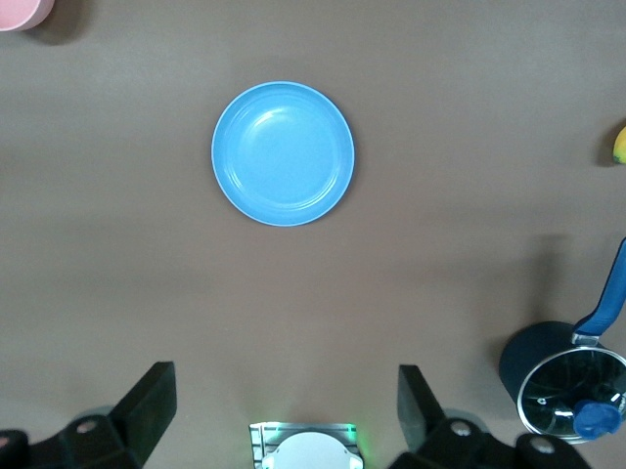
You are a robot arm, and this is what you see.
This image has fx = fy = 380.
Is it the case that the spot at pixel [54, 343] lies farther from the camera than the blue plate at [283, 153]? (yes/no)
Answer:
yes
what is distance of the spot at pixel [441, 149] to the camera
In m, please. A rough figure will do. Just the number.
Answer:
0.54
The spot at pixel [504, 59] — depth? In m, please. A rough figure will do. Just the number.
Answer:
0.50
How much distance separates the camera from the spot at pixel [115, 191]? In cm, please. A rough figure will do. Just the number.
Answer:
57
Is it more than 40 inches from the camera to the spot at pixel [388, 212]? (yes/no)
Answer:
no
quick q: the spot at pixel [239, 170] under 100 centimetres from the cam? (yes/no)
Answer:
yes
